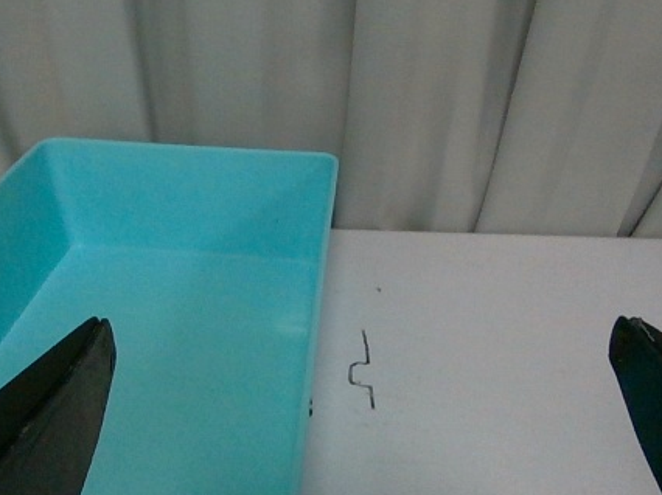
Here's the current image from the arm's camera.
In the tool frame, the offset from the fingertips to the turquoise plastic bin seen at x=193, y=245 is 0.098 metres left, 0.238 metres down and 0.363 metres forward.
